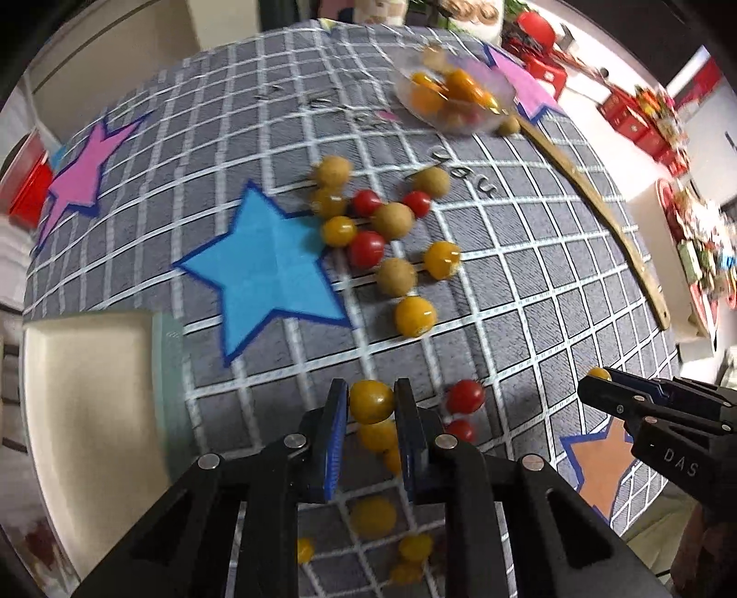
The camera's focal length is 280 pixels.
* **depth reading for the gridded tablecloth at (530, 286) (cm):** 19.7
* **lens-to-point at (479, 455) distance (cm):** 7.1
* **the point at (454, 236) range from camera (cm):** 19.8
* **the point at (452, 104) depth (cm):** 18.1
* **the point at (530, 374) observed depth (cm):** 18.1
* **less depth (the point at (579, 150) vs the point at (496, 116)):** point at (496, 116)
